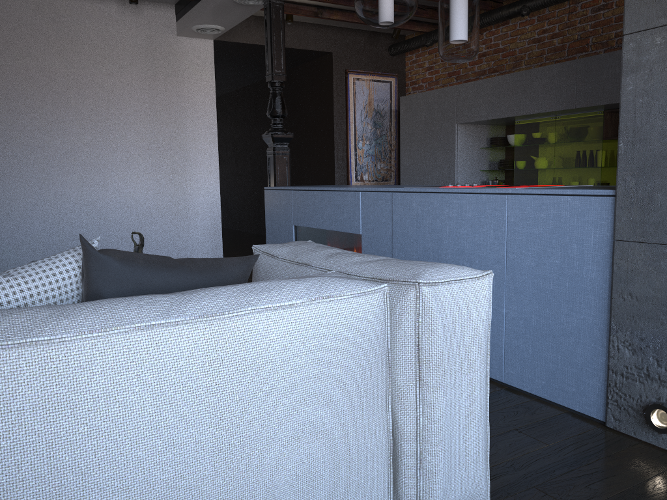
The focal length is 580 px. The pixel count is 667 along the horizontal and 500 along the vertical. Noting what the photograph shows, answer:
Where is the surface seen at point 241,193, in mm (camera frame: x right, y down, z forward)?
(-1598, -1042, 10015)

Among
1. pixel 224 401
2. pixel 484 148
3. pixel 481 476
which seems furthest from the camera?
pixel 484 148

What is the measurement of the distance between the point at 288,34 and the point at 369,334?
19.9 feet

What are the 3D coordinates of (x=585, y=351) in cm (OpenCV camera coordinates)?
(92, 36, 211)

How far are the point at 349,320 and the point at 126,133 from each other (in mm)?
5291

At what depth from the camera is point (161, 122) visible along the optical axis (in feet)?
20.0

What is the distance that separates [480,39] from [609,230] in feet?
16.6

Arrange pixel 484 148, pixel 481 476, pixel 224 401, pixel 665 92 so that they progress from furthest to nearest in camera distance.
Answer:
pixel 484 148
pixel 665 92
pixel 481 476
pixel 224 401

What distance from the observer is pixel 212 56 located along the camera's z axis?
6.30m

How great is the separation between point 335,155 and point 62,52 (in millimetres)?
3185

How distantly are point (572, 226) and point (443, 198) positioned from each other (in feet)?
2.33

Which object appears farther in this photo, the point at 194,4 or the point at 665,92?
the point at 194,4

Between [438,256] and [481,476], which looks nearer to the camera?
[481,476]

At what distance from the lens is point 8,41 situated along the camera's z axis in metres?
5.34

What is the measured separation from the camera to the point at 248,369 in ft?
3.86

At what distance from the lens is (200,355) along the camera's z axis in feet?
3.72

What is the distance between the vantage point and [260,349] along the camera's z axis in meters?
1.20

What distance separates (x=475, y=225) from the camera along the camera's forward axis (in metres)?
2.54

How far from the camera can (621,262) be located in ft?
6.39

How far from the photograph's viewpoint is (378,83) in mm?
7361

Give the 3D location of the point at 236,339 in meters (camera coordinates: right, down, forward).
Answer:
(-0.20, 0.17, 1.17)

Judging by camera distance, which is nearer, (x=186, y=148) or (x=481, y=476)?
(x=481, y=476)

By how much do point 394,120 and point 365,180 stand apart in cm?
90
